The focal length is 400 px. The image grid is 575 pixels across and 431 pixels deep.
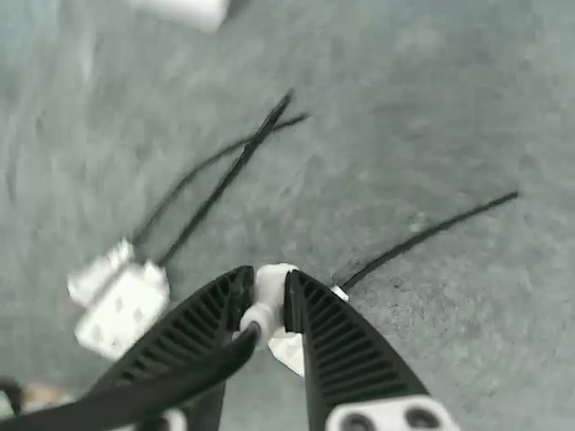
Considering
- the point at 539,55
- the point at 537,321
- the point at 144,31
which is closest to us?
the point at 144,31

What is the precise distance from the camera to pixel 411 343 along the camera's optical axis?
282mm

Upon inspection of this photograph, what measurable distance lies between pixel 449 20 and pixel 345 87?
0.251ft

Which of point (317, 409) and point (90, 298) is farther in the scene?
point (90, 298)

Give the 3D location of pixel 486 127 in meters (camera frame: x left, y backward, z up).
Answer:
(-0.122, -0.262, 0.057)

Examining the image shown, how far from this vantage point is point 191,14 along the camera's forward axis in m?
0.22

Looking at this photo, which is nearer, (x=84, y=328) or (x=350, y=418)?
(x=350, y=418)

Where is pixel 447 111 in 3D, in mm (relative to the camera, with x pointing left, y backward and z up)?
(-95, -255, 66)

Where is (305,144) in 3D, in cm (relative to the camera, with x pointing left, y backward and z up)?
(-0.5, -24.2, 4.3)

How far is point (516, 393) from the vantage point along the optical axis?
0.31 m

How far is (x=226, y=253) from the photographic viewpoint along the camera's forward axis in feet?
0.80

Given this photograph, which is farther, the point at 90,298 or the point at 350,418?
the point at 90,298

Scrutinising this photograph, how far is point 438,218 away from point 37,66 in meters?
0.25

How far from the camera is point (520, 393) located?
309mm

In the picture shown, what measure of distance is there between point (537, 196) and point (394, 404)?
25.4 centimetres

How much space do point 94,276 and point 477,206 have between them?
9.41 inches

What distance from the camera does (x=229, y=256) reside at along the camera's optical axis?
24.5 centimetres

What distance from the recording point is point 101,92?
0.22 m

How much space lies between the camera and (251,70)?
0.23m

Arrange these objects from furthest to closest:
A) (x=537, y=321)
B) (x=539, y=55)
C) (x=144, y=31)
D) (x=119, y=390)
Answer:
(x=537, y=321)
(x=539, y=55)
(x=144, y=31)
(x=119, y=390)

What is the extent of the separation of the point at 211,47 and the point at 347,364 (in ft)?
0.63

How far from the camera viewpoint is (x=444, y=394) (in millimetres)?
296

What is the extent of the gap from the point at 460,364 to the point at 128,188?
25.3 cm
